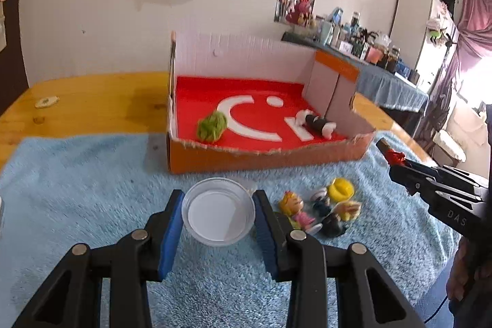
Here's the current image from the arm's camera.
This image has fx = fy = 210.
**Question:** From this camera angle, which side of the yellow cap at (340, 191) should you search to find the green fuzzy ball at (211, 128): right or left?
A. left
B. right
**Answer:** A. left

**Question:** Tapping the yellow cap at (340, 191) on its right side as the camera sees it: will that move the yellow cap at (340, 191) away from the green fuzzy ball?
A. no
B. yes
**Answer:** A. no

